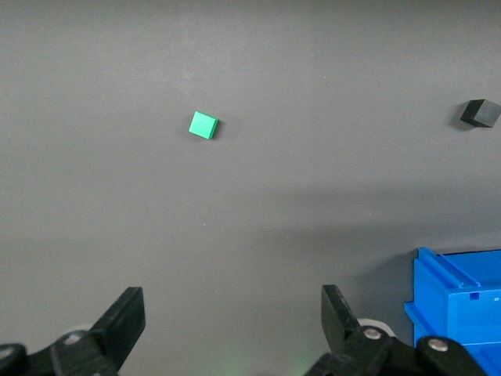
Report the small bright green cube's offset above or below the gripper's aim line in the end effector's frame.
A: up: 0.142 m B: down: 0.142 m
A
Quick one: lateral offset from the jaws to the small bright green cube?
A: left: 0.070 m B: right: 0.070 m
A
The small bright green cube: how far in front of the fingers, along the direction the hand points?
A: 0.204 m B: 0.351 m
B
